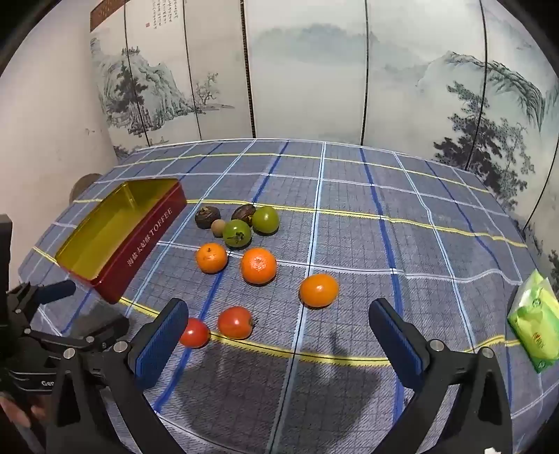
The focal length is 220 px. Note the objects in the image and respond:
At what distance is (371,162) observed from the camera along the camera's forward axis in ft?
1.639

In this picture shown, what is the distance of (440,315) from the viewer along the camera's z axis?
0.628 feet

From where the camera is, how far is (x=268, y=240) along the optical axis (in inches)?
11.58

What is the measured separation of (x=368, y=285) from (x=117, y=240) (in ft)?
1.309

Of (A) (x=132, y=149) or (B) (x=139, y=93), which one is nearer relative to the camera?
(B) (x=139, y=93)

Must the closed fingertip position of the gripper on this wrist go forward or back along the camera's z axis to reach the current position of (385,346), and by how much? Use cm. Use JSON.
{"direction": "back", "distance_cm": 4.8}

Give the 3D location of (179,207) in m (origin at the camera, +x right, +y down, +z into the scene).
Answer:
(-0.173, -0.052, 0.349)

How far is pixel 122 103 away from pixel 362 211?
5.811 feet

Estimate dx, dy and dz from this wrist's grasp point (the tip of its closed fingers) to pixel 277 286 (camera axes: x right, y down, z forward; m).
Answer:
(-0.001, 0.019, 0.110)

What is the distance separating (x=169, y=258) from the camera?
27.2 centimetres

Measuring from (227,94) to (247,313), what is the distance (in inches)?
41.65

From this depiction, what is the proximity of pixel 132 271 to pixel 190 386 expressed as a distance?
17.6 centimetres

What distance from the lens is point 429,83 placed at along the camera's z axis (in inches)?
20.13

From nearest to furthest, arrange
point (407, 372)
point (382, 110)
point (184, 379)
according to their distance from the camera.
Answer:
point (407, 372) → point (184, 379) → point (382, 110)

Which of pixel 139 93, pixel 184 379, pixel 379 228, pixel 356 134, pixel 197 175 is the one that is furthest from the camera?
pixel 139 93

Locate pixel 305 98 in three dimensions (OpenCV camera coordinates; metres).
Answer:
(0.120, -0.579, 0.756)

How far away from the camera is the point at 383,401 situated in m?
0.136

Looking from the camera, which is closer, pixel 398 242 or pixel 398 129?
pixel 398 242

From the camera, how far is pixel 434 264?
249 millimetres

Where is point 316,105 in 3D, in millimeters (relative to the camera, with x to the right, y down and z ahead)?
(165, -552, 765)

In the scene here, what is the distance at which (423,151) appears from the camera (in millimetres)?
691

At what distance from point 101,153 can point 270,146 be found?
5.723 ft

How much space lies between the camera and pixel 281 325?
20.4cm

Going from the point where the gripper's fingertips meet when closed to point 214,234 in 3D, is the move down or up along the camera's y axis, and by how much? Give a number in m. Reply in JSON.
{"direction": "up", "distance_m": 0.041}

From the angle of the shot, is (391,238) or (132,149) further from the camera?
(132,149)

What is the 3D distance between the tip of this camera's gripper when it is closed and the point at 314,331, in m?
0.097

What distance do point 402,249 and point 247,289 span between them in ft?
0.727
